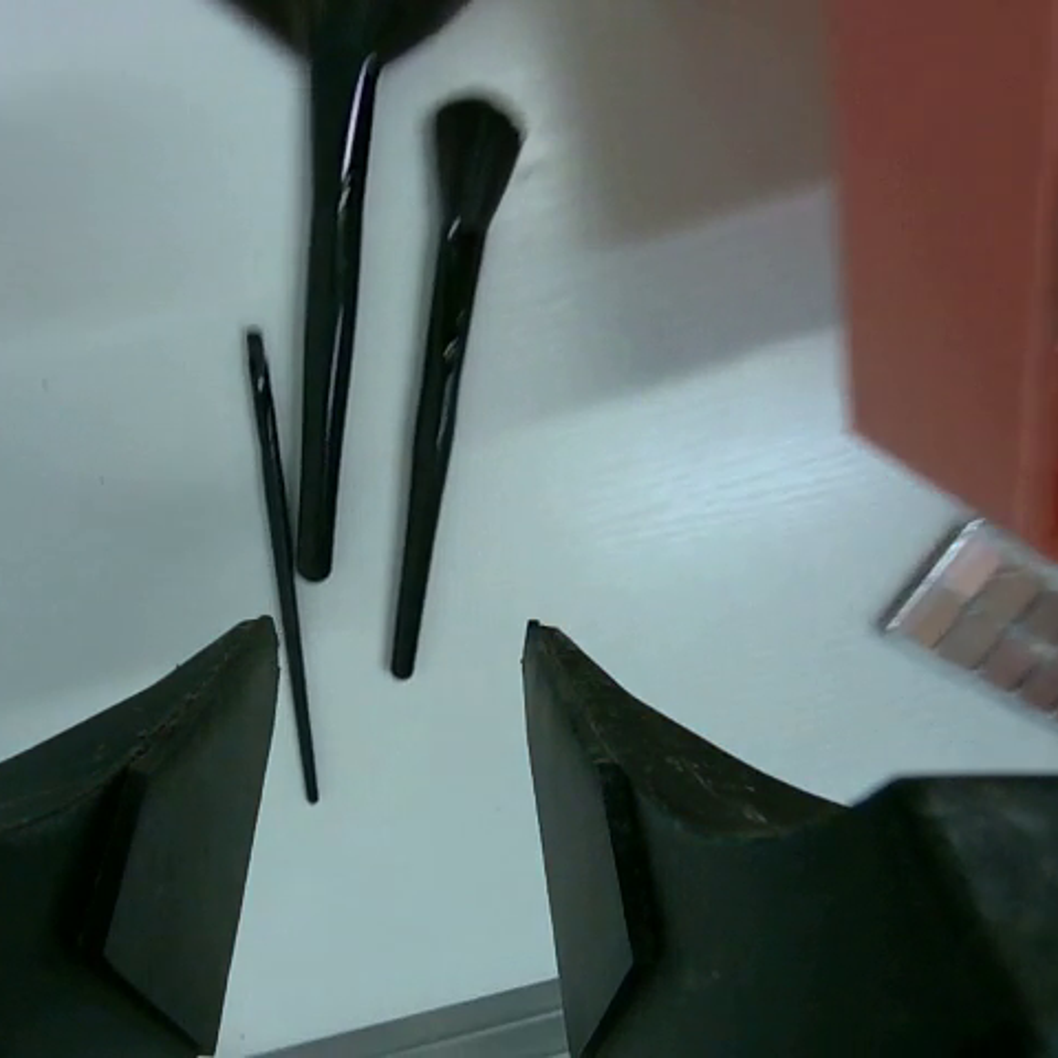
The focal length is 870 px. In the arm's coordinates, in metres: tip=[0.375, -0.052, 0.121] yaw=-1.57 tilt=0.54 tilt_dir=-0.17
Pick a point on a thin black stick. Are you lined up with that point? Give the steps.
Thin black stick: at (276, 490)
Going straight down, the gripper lands at: (374, 464)
Error right in the picture ~ -0.029 m
Error up in the picture ~ -0.006 m
Picture right, in the arm's axes = (cos(yaw), sin(yaw)) = (cos(-1.57), sin(-1.57)) = (0.001, -1.000)
Picture up, in the arm's axes = (-sin(yaw), cos(yaw)) = (1.000, 0.001)
Move = error right * picture right + error up * picture up = -0.029 * (0.001, -1.000) + (-0.006) * (1.000, 0.001) = (-0.006, 0.029) m
New position = tip + move = (0.375, -0.052) + (-0.006, 0.029) = (0.369, -0.023) m
Length of the move = sqrt((-0.006)**2 + 0.029**2) = 0.030 m
Lined up (within 0.02 m)? 0.030 >= 0.02, so no
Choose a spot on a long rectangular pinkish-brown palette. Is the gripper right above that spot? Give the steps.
Long rectangular pinkish-brown palette: at (986, 607)
Going straight down, the gripper lands at: (374, 464)
Error right in the picture ~ 0.212 m
Error up in the picture ~ -0.059 m
Picture right, in the arm's axes = (cos(yaw), sin(yaw)) = (cos(-1.57), sin(-1.57)) = (0.001, -1.000)
Picture up, in the arm's axes = (-sin(yaw), cos(yaw)) = (1.000, 0.001)
Move = error right * picture right + error up * picture up = 0.212 * (0.001, -1.000) + (-0.059) * (1.000, 0.001) = (-0.059, -0.212) m
New position = tip + move = (0.375, -0.052) + (-0.059, -0.212) = (0.316, -0.264) m
Length of the move = sqrt((-0.059)**2 + (-0.212)**2) = 0.220 m
Lined up (within 0.02 m)? 0.220 >= 0.02, so no
